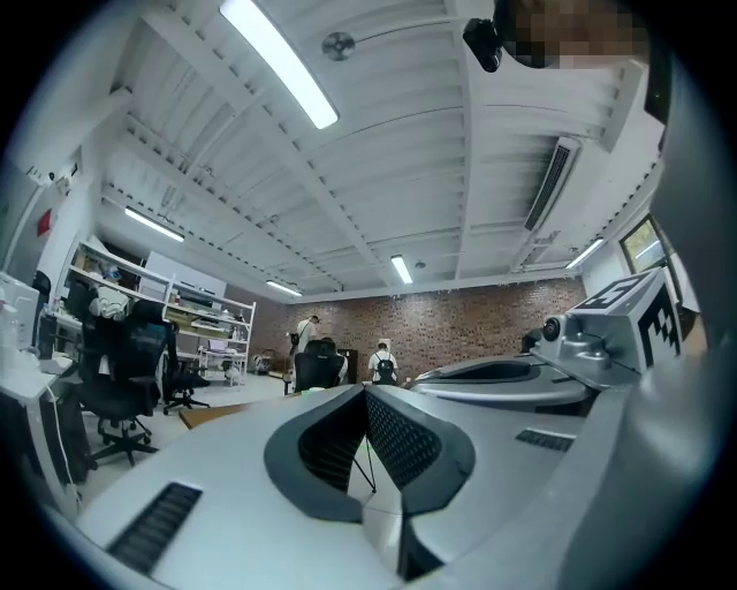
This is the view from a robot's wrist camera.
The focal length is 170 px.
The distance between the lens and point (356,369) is 371.8 centimetres.
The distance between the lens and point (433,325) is 344.4 centimetres.
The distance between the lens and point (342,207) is 214.3 centimetres.
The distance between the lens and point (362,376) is 359.0 centimetres.
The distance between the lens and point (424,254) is 312.7 centimetres.
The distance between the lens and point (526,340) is 105.4 centimetres.
